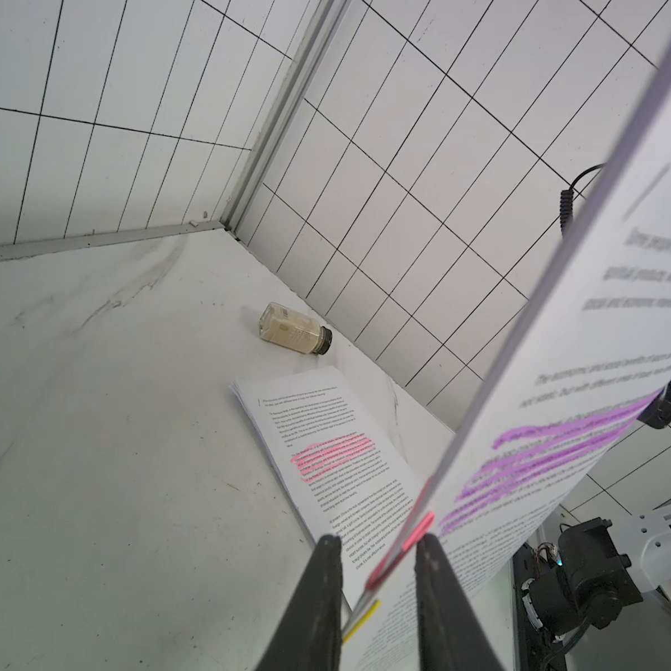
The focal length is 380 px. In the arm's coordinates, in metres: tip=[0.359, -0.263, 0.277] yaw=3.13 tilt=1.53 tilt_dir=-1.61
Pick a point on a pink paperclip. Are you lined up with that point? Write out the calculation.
Pink paperclip: at (421, 527)
Spot straight below the gripper: (370, 549)
Error right in the image ≈ 0.006 m
Error up in the image ≈ 0.000 m
Image right, in the arm's axes = (cos(yaw), sin(yaw)) = (cos(3.13), sin(3.13)) = (-1.000, 0.012)
Image up, in the arm's axes = (-sin(yaw), cos(yaw)) = (-0.012, -1.000)
Move = error right * image right + error up * image up = 0.006 * (-1.000, 0.012) + 0.000 * (-0.012, -1.000) = (-0.006, 0.000) m
Target = tip + move = (0.359, -0.263) + (-0.006, 0.000) = (0.353, -0.263) m
Length of the move = sqrt((-0.006)^2 + 0.000^2) = 0.006 m
Lined up (within 0.02 m)? 0.006 < 0.02, so yes
